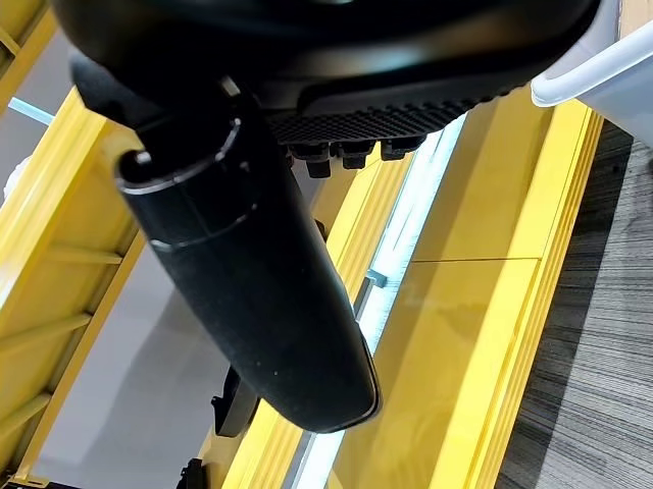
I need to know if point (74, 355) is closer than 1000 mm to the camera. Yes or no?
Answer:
Yes
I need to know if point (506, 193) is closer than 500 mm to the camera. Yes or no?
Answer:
No
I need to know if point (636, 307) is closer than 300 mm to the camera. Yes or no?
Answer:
No
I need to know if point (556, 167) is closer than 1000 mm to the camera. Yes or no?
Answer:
Yes
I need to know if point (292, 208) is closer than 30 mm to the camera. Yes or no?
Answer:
No
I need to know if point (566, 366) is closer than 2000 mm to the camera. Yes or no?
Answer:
Yes
